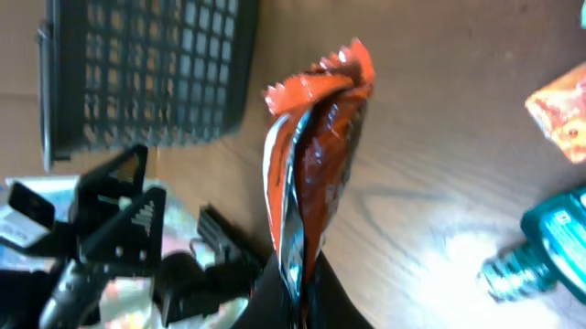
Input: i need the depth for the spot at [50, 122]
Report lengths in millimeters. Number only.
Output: 337
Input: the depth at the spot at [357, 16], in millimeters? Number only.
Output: 344
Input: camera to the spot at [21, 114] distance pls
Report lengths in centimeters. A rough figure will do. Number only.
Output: 67
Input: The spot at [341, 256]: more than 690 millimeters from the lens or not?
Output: no
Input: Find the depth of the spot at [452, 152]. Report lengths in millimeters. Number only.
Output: 268
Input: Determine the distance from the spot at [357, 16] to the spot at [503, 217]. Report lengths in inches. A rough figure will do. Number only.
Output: 10
